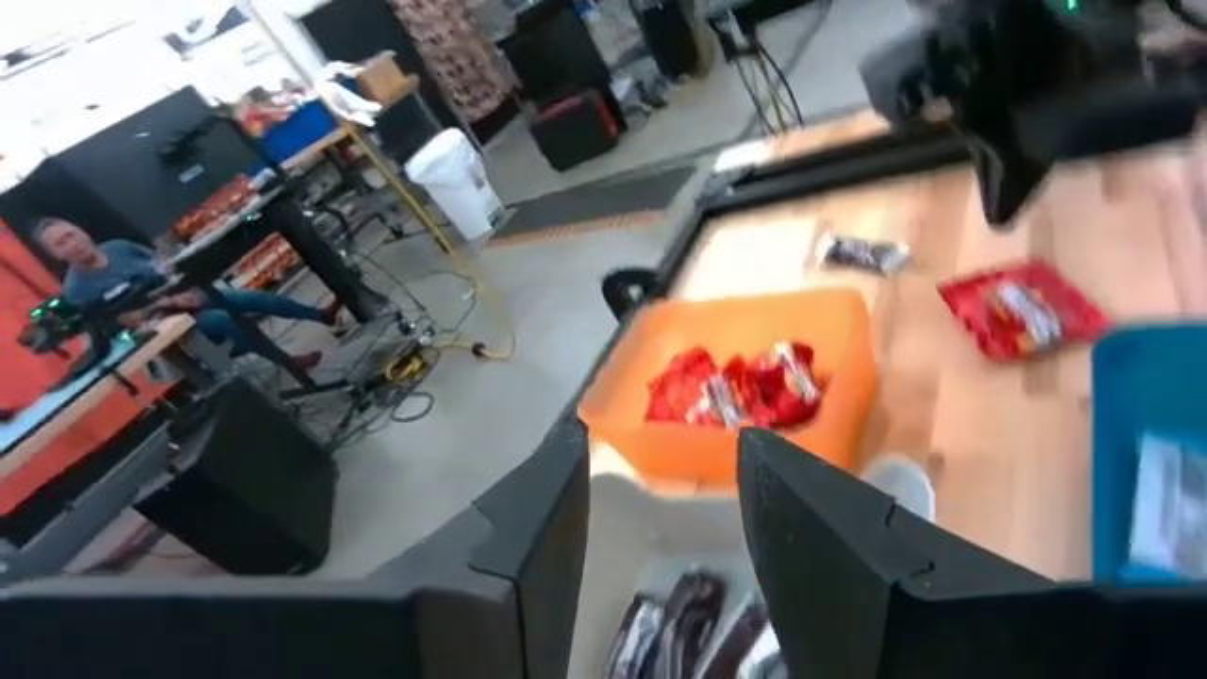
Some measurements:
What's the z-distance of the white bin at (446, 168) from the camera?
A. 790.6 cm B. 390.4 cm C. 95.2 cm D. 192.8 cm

B

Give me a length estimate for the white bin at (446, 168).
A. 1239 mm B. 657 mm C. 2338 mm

B

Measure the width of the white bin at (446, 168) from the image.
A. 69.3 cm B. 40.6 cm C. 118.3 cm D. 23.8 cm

B

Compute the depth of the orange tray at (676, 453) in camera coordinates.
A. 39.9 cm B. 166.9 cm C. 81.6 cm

A

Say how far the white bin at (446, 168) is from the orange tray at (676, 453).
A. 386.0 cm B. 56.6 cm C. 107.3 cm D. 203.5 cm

A

